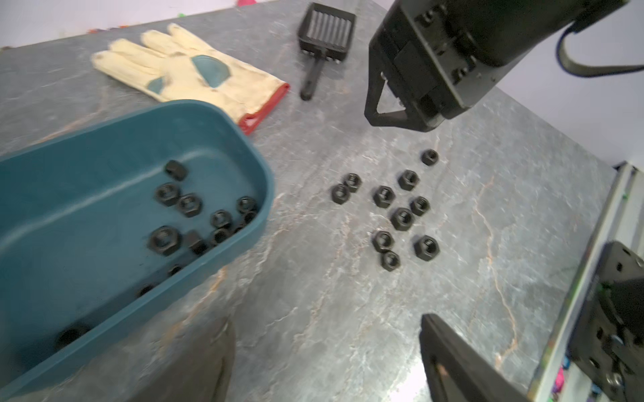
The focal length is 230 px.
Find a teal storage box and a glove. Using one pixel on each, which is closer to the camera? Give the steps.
Teal storage box: pixel (81, 212), depth ≈ 22.6 cm
Glove: pixel (177, 69), depth ≈ 31.8 cm
Compare the depths: 22.6 < 31.8
Closer: teal storage box
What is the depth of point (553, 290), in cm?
26.9
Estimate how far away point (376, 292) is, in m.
0.24
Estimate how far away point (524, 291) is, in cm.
26.2
